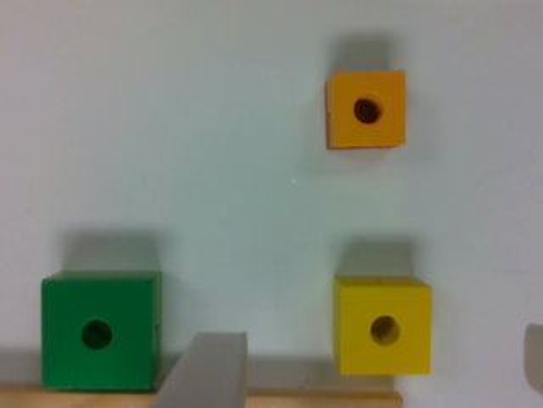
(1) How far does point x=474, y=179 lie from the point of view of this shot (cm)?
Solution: Around 31.8 cm
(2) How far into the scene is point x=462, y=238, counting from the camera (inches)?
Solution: Around 12.6 in
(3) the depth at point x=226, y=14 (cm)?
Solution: Around 31.0 cm
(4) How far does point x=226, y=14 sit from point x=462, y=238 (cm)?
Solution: Around 19.6 cm
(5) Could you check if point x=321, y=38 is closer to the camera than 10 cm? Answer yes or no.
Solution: No
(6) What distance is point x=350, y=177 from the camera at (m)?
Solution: Around 0.316 m
